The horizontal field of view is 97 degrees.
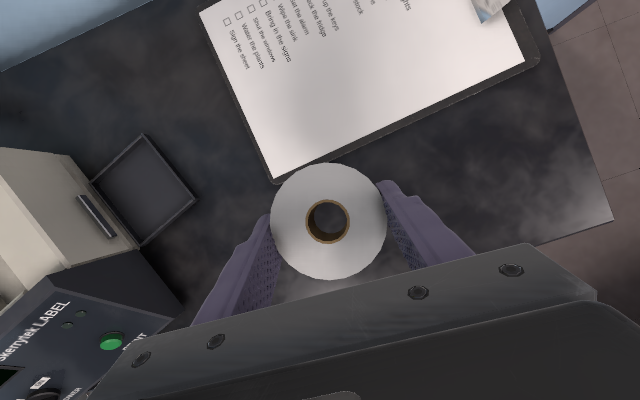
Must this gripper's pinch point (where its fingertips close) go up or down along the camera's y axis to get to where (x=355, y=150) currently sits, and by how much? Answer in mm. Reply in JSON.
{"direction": "up", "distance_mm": 66}

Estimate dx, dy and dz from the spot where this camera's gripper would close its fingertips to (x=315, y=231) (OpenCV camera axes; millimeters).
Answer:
(-9, 10, -9)

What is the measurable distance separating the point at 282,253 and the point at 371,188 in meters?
0.064

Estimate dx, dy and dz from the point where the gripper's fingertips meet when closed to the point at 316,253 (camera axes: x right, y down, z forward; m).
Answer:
(-0.008, 0.022, -0.021)

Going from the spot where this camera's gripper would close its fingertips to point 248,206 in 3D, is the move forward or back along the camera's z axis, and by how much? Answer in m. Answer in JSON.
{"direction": "forward", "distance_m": 0.150}

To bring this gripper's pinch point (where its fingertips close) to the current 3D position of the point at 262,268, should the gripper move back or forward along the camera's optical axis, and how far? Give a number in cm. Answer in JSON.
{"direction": "back", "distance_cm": 4.9}

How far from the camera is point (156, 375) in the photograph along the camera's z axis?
0.065 metres

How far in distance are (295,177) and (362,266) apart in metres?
0.064

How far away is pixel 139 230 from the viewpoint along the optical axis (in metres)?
0.346

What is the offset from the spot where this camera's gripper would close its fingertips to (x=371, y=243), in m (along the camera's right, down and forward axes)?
(0.023, 0.015, -0.025)

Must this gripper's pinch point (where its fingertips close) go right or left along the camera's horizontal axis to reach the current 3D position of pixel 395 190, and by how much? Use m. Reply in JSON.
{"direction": "right", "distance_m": 0.036}

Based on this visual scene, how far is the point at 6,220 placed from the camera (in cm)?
25.9

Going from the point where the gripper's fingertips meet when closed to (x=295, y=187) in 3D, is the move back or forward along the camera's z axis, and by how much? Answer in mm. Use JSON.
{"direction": "back", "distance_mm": 22}

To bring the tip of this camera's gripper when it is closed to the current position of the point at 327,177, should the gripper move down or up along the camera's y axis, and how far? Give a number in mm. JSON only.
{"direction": "up", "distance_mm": 22}

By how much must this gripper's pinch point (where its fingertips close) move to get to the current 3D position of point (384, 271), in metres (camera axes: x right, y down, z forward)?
(0.068, 0.073, 0.139)

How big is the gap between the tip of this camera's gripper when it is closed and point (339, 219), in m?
0.143

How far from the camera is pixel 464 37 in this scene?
0.302 metres

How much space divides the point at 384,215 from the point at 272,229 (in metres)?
0.065

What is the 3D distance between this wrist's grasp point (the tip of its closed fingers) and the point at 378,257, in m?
0.162

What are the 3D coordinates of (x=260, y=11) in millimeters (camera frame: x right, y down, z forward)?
(-67, -213, 320)
